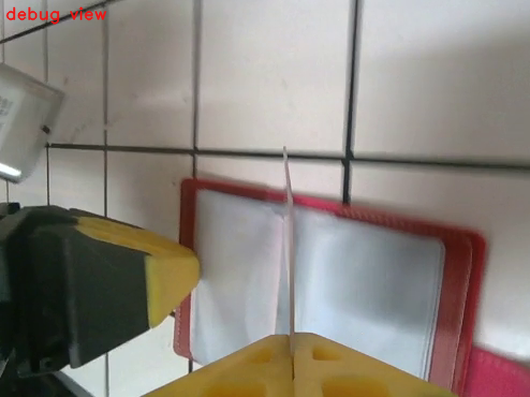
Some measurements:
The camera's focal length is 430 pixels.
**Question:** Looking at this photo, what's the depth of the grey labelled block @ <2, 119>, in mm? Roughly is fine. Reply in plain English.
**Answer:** Looking through the camera, the grey labelled block @ <2, 119> is about 165 millimetres away.

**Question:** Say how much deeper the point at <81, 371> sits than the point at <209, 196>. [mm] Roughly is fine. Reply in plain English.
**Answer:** The range offset of the point at <81, 371> beyond the point at <209, 196> is 123 millimetres.

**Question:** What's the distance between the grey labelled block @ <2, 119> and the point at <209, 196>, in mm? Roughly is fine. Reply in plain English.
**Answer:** The distance from the grey labelled block @ <2, 119> to the point at <209, 196> is 101 millimetres.

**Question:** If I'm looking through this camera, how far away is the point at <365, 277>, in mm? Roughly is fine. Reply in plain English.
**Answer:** The picture puts the point at <365, 277> at a depth of 165 millimetres.

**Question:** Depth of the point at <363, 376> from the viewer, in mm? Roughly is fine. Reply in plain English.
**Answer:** The picture puts the point at <363, 376> at a depth of 70 millimetres.

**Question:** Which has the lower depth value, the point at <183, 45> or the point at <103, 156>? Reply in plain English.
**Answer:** When the point at <183, 45> and the point at <103, 156> are compared by distance to the camera, the closer is the point at <183, 45>.

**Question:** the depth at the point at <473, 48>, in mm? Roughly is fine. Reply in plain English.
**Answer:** The point at <473, 48> is at a depth of 141 millimetres.

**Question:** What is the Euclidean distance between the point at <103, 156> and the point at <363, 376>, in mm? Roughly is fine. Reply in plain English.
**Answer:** The distance of the point at <103, 156> from the point at <363, 376> is about 281 millimetres.

